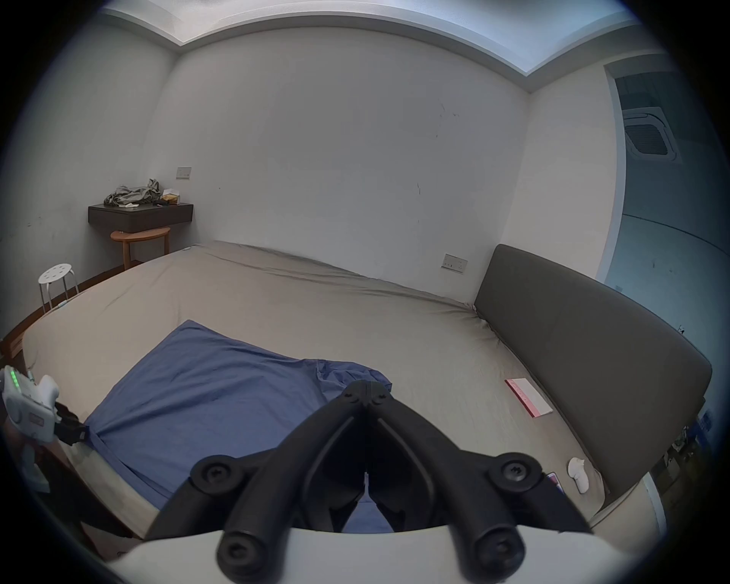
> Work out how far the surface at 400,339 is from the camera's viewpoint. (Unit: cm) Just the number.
81.9
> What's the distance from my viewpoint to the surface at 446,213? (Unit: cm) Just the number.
128.5
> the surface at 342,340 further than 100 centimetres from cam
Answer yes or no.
No
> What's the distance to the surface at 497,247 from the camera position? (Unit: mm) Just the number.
1280
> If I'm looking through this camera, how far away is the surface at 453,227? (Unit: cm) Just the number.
131.6
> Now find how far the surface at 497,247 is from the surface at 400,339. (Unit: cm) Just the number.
102.5
